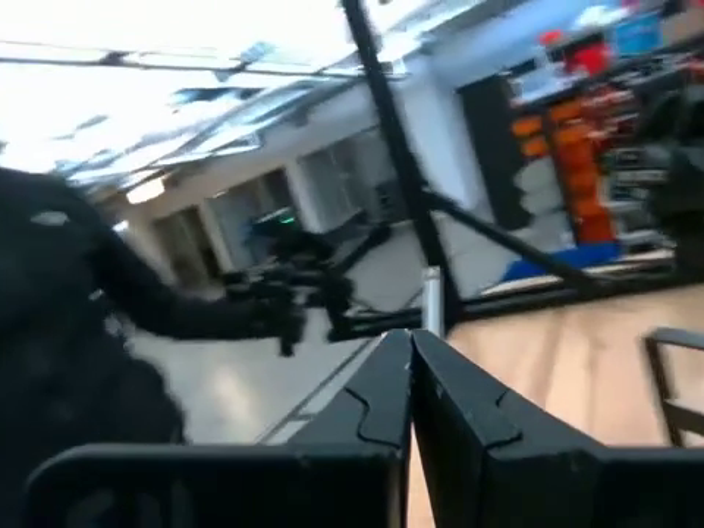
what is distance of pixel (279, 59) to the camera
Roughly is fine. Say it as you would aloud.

five hundred sixteen centimetres

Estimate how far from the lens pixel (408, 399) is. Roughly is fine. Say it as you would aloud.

seven centimetres

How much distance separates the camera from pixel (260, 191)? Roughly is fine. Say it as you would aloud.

five hundred fifty-four centimetres

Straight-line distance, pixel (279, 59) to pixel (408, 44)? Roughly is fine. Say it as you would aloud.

one hundred forty-one centimetres

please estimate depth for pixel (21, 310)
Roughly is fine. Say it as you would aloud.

sixty-one centimetres

